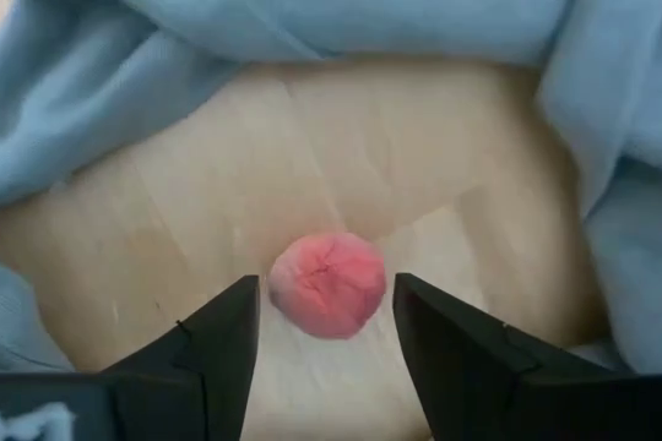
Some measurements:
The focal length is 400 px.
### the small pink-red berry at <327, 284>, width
I'd estimate 2.8 cm.

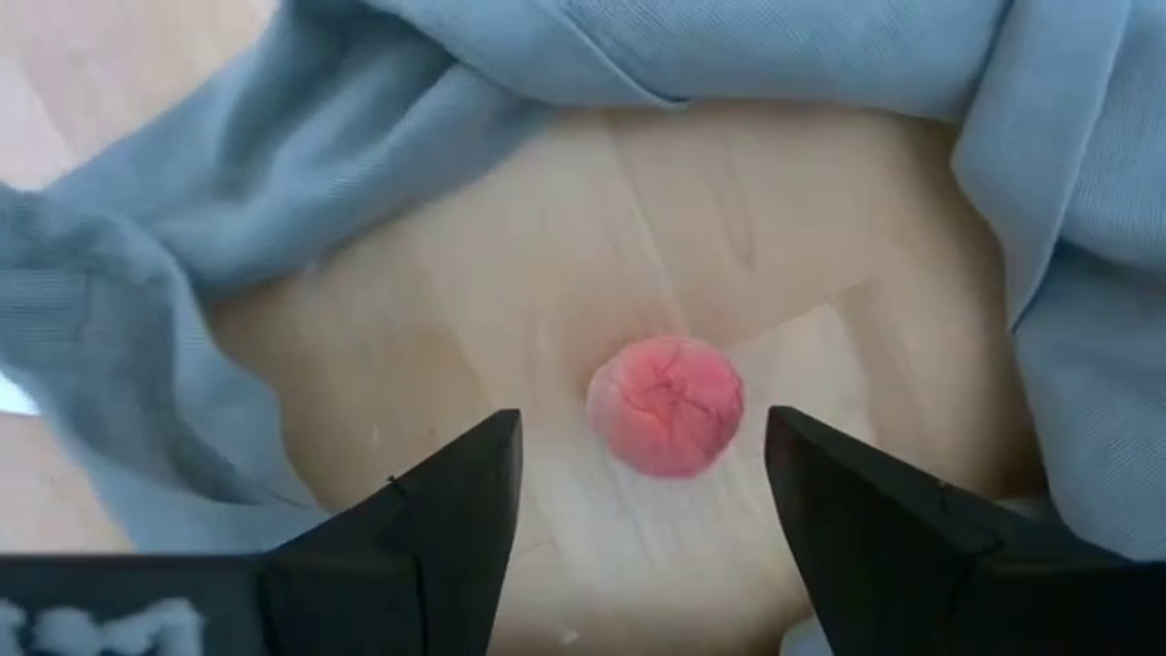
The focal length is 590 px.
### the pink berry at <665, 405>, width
I'd estimate 2.7 cm.

